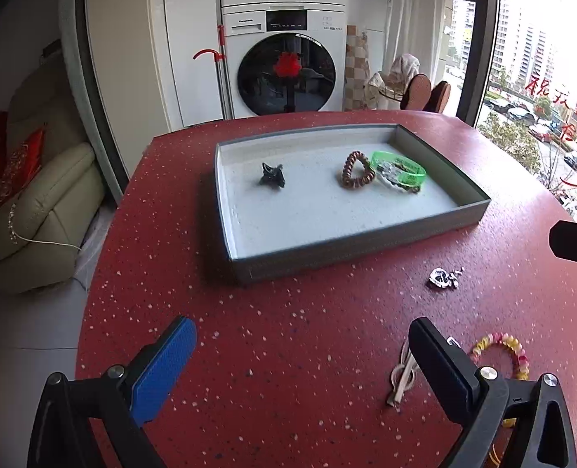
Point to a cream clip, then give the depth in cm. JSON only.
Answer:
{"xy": [401, 376], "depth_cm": 14.4}

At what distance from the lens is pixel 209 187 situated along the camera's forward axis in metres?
0.32

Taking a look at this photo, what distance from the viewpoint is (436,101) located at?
0.86 metres

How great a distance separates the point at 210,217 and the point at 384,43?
1541mm

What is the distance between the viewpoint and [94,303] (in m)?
0.20

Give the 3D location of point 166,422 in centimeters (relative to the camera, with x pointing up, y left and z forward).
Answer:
(-13.3, 9.0, 12.9)

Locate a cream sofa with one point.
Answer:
[30, 217]

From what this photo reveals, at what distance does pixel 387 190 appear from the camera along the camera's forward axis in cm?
28.7

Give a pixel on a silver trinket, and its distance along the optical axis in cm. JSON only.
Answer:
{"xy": [443, 277], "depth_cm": 19.7}

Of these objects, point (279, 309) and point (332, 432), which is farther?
point (279, 309)

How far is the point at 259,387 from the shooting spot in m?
0.15

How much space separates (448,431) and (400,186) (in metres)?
0.26

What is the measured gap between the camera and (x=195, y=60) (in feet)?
3.15

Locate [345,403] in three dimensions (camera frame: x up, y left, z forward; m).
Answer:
(-0.113, -0.037, 0.139)

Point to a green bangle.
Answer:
[400, 171]

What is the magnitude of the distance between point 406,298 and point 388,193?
13.8 cm

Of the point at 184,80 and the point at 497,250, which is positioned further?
the point at 184,80

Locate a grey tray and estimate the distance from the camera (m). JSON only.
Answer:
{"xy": [340, 246], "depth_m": 0.201}

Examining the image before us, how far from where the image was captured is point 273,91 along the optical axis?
1.15 meters

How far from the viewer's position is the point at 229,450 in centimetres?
11.8

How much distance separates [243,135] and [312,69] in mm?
959

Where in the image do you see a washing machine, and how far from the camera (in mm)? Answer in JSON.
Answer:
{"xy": [284, 62], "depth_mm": 1029}
